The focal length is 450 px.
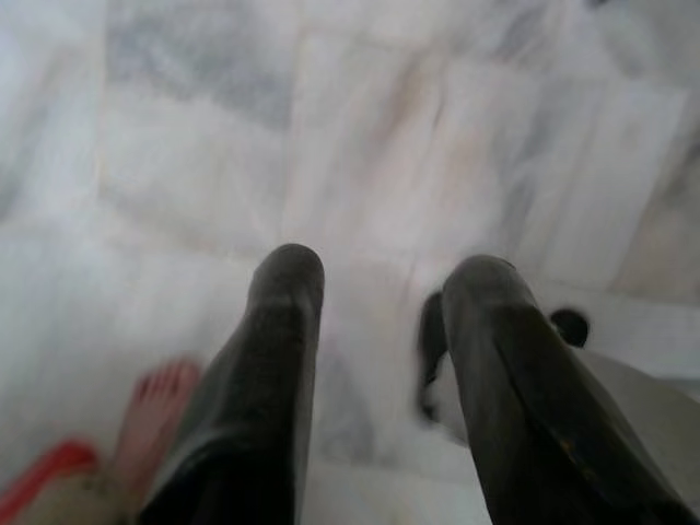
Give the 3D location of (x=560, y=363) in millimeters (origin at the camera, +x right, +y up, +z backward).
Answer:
(31, -15, -66)

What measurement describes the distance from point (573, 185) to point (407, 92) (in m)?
0.27

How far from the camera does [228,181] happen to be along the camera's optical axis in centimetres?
60.1

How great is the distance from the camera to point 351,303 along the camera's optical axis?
24.60 inches

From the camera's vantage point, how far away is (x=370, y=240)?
62.0cm

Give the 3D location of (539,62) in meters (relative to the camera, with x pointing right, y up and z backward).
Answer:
(0.261, 0.282, -0.613)

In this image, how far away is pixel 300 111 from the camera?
600 millimetres

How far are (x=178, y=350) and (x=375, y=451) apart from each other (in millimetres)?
318

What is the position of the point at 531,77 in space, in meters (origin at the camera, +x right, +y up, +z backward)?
(0.249, 0.262, -0.614)

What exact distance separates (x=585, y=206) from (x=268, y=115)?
468 mm

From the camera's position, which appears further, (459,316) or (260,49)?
(260,49)

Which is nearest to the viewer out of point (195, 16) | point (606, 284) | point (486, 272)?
point (486, 272)

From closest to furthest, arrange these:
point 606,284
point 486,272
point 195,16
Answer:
point 486,272 → point 195,16 → point 606,284

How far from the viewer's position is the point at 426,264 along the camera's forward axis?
0.63m

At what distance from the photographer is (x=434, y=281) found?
24.86 inches

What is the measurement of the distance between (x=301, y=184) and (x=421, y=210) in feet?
0.56

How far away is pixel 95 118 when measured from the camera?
59.7cm

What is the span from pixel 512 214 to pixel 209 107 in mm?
447

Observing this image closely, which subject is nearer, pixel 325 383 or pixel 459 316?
pixel 459 316

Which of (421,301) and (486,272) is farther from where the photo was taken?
(421,301)

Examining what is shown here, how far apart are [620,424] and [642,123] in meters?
0.72

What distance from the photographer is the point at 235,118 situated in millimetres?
595

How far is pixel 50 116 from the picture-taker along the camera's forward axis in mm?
596
